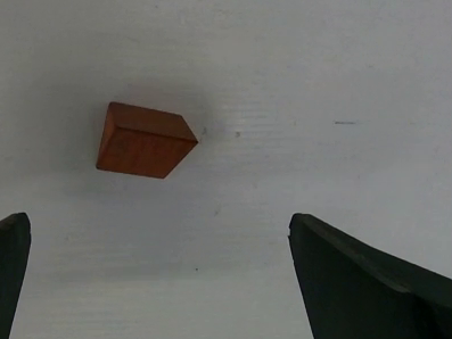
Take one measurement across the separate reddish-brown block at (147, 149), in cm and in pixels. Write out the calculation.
Actual span ≈ 2.7 cm
Endpoints: (142, 176), (155, 110)
Span in pixels = sqrt((155 - 142)^2 + (176 - 110)^2) = 67 px
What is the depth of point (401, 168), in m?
0.20
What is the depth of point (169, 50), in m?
0.16
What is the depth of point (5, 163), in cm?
17.0
